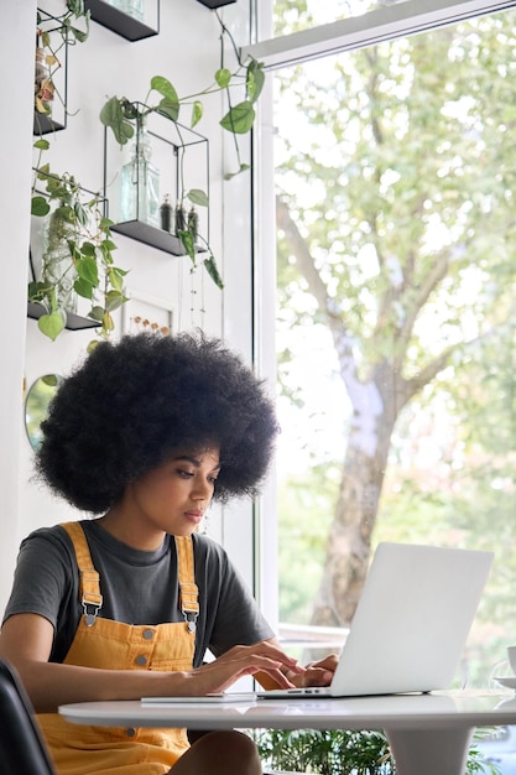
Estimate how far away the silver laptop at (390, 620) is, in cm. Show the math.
Edges: (259, 697), (492, 555)
Physical size ≈ 40.1 cm
Size in pixels = √((492 - 259)² + (697 - 555)²) = 273 px
Focal length ≈ 1130 px
Depth = focal length · physical size / size in pixels = 1130 · 40.1 / 273 = 166.0 cm
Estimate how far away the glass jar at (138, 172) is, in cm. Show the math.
Edges: (140, 118), (140, 221)
Physical size ≈ 31.1 cm
Size in pixels = 221 - 118 = 103 px
Depth = focal length · physical size / size in pixels = 1130 · 31.1 / 103 = 341.2 cm
